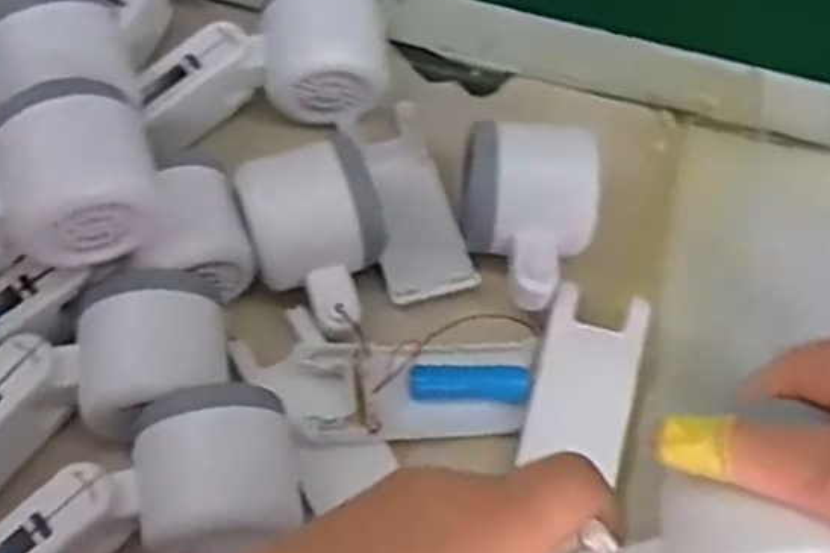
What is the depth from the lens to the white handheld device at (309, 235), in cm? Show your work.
Opposite edges: (294, 148), (348, 336)
True span across the line of sight ≈ 8.2 cm
Span in the image = sqrt((348 - 294)^2 + (336 - 148)^2) = 196 px
Focal length ≈ 990 px
Depth = focal length * true span / span in the image = 990 * 8.2 / 196 = 41.4 cm
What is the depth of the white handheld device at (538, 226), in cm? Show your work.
Opposite edges: (529, 122), (529, 311)
True span across the line of sight ≈ 8.2 cm
Span in the image = 311 - 122 = 189 px
Depth = focal length * true span / span in the image = 990 * 8.2 / 189 = 43.0 cm
